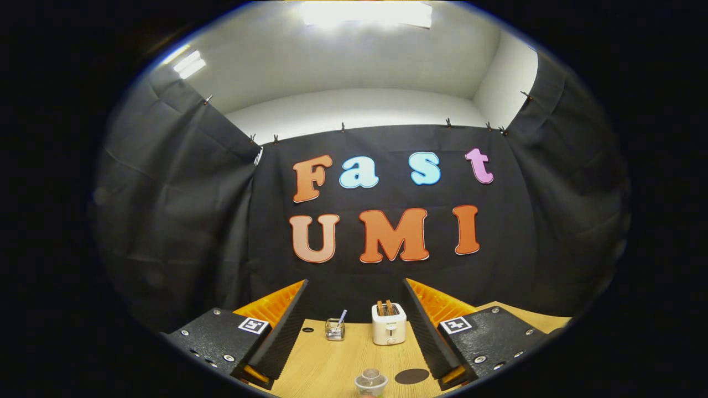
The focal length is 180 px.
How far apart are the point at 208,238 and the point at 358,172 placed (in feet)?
3.013

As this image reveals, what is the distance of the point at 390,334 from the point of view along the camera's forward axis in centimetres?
43.1

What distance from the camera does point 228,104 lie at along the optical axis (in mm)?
1762

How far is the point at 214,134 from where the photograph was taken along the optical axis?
2.468 ft

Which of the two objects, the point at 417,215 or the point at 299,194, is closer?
the point at 417,215

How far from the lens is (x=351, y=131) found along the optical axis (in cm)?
117.5

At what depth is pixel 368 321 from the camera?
28.59 inches

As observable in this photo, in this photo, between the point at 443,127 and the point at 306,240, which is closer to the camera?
the point at 306,240

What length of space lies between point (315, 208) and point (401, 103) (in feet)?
5.988

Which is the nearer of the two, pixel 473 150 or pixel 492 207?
pixel 492 207

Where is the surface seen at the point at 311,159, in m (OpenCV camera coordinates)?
(-0.306, -0.343, 1.106)

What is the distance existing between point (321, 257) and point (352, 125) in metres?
1.053

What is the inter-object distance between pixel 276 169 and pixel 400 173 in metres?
0.797

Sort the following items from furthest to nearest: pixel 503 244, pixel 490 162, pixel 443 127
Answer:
1. pixel 443 127
2. pixel 490 162
3. pixel 503 244

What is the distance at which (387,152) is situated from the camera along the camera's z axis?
1.044 metres

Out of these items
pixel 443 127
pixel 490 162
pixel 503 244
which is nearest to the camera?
pixel 503 244

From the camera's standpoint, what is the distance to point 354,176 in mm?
1002

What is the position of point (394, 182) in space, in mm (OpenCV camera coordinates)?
(191, -144, 957)

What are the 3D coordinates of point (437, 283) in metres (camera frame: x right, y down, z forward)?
(0.389, 0.437, 0.757)

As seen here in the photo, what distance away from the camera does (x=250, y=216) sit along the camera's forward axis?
97.7 cm

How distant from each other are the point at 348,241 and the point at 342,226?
0.093 metres

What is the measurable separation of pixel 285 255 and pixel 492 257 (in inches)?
44.96

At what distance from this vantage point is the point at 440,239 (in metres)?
0.829
